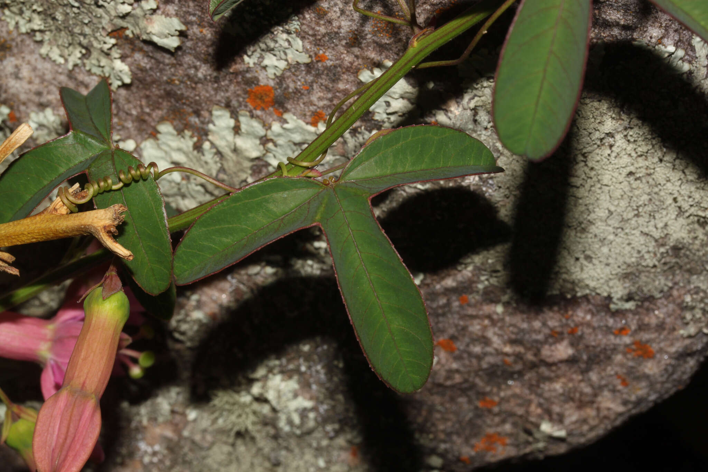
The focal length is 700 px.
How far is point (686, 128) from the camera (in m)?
0.19
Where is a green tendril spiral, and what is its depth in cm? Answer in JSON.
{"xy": [106, 185], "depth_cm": 15.5}
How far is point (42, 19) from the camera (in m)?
0.21
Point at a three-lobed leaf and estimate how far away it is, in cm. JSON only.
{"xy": [347, 239], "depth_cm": 15.1}
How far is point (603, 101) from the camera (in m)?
0.19
